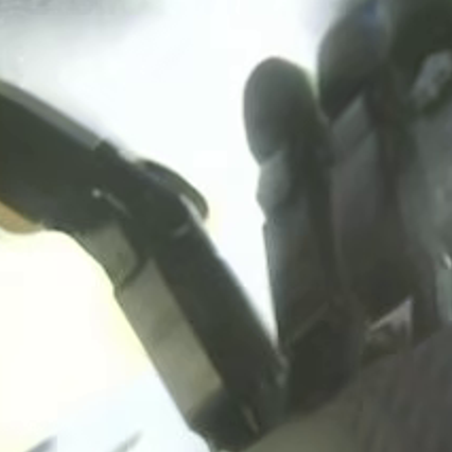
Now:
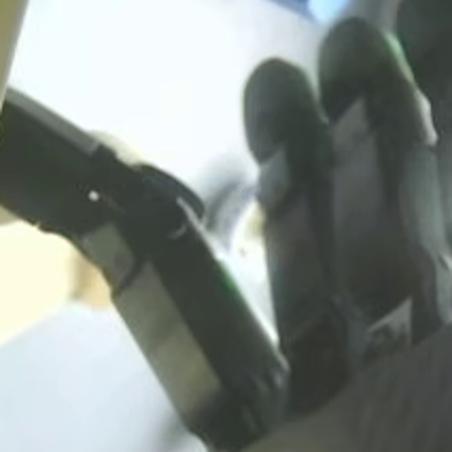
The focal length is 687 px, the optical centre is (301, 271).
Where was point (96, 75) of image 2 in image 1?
[217, 159]
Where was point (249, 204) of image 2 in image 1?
hidden
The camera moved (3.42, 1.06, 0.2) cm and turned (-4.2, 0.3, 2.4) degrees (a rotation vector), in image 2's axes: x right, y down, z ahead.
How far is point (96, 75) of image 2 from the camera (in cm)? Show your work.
Match in image 1: (217, 159)
Lens distortion: small
With the camera's turn undone = (217, 159) rotated by (4.2, -0.3, -2.4) degrees = (206, 110)
Disparity in x = 206 − 96 = 110 px
Pixels from centre = 206 − 301 = -95 px
Depth = (focal length × move right − pixels from centre × move ahead) / disparity = (687 × 3.42 − (-95) × 0.2) / 110 = (2349.54 − (-19)) / 110 = 2368.54 / 110 = 21.5 cm
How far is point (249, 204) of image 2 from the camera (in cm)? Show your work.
Match in image 1: hidden, so can't triangulate
Estimated depth ≈ 31.7 cm
